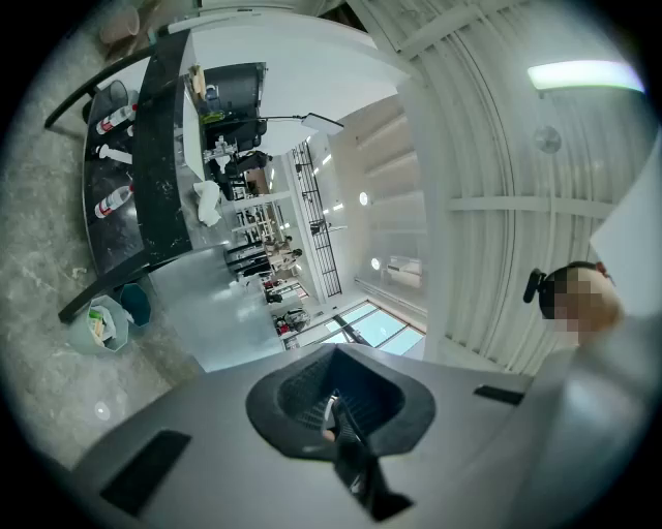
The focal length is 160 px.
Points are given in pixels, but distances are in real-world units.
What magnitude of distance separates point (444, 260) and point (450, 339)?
1.347 meters

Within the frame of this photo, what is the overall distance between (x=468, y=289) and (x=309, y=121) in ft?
9.042

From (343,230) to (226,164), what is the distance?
20.516 feet

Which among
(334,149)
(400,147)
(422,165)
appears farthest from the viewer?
(334,149)

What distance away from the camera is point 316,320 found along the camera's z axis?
21.821ft

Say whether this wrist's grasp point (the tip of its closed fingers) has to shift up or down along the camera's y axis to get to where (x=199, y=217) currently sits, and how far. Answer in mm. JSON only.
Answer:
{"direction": "up", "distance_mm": 226}

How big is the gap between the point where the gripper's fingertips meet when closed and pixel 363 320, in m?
6.817

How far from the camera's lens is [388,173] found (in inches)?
228.08

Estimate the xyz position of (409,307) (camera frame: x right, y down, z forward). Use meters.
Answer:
(2.990, 1.666, 5.683)

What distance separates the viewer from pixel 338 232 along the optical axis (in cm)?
762.9

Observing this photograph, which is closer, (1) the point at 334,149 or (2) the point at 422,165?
(2) the point at 422,165

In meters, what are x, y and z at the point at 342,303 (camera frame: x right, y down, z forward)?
(0.465, 1.818, 7.294)

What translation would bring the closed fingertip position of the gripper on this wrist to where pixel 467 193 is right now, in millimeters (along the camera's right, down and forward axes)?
(1474, -849, 1213)

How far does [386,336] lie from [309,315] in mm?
3359

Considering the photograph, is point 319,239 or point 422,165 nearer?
point 422,165

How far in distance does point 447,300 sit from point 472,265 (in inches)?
21.95

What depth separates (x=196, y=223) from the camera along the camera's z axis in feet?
1.419

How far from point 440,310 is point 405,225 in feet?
15.434

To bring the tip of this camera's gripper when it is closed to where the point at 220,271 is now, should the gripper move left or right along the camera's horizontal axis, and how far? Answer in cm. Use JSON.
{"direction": "left", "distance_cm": 193.8}

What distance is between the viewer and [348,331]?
5.992 meters

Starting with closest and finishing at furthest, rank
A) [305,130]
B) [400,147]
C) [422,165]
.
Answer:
[422,165], [305,130], [400,147]

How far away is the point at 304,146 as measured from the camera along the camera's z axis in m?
6.272

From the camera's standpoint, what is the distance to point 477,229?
1.315 metres

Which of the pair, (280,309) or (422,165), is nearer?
(422,165)

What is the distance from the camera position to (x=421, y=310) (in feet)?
16.836

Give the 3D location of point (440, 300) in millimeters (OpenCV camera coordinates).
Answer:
(1454, 476, 1856)

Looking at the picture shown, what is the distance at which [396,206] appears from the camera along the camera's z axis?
233.51 inches
